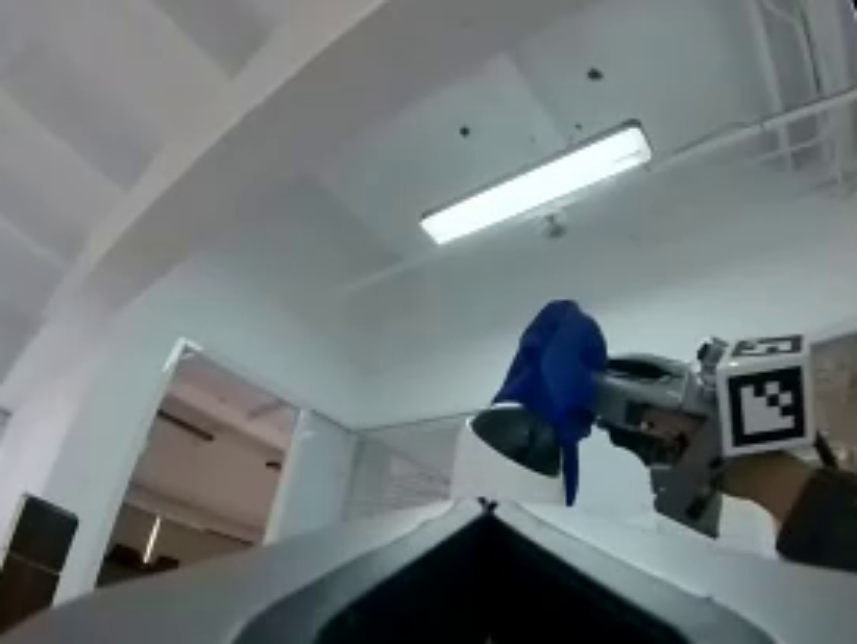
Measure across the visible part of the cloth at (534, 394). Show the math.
Real span ≈ 7.7 cm
Endpoints: (501, 387), (596, 408)
Apparent span = √((596 - 501)² + (408 - 387)²) = 97 px
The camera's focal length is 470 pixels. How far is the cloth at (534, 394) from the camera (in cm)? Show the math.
Distance from the camera = focal length · real span / apparent span = 470 · 7.7 / 97 = 37.3 cm
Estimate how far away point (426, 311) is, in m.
3.611
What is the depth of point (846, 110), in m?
2.277
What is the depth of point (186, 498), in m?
3.845
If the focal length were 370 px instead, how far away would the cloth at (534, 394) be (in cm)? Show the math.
Distance from the camera = focal length · real span / apparent span = 370 · 7.7 / 97 = 29.4 cm
